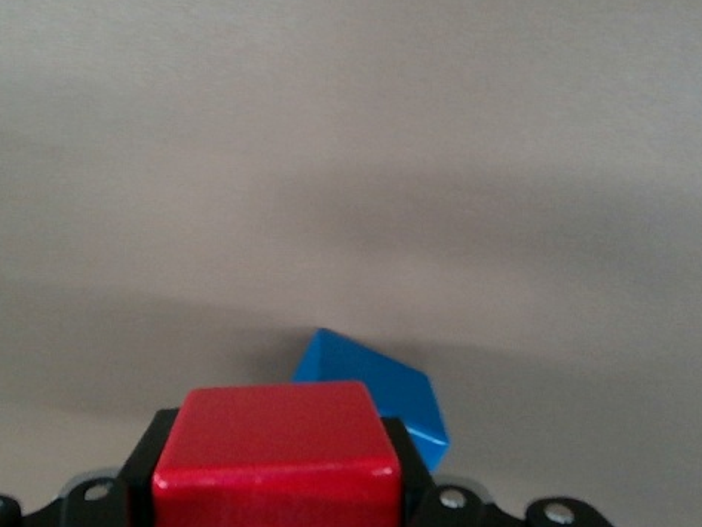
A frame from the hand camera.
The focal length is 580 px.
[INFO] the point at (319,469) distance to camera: 11.8 centimetres
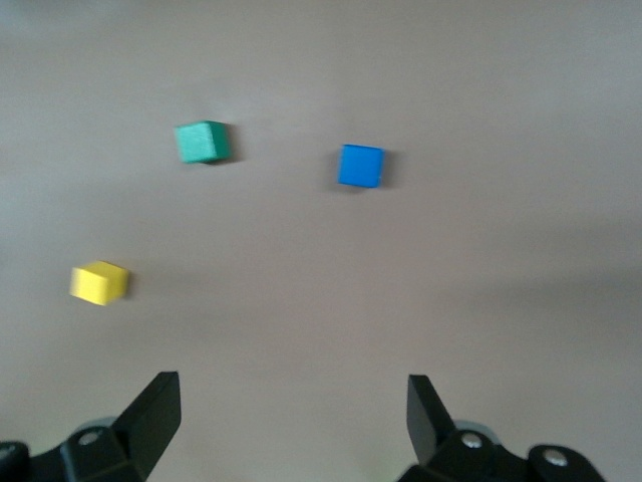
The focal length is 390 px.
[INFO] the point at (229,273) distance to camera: 60.5 centimetres
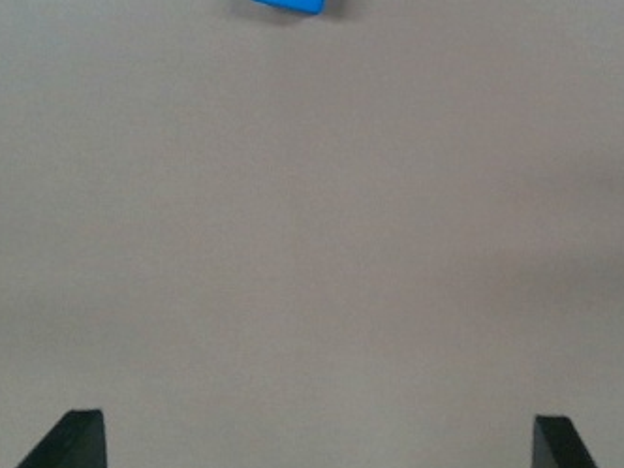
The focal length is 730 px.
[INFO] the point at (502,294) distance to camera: 60.1 centimetres
